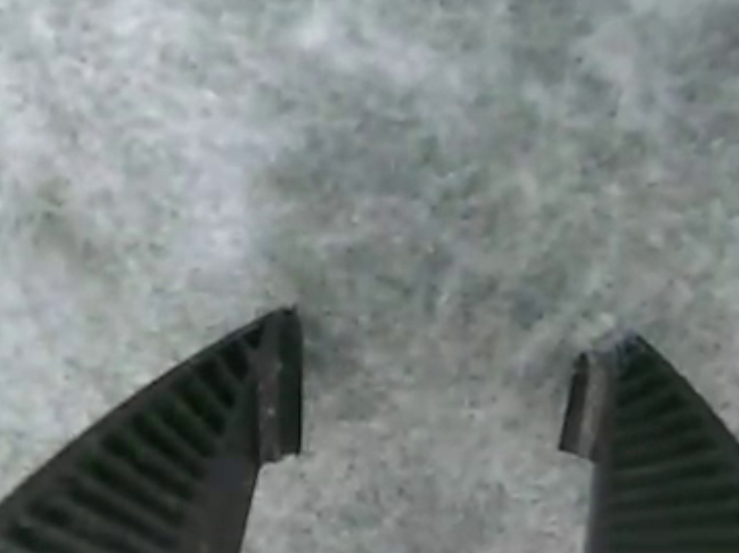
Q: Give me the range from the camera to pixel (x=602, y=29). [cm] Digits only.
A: 10.1
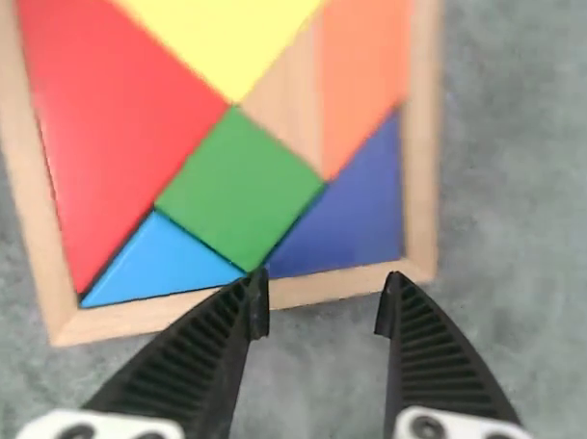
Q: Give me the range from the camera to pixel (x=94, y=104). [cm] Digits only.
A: 11.7
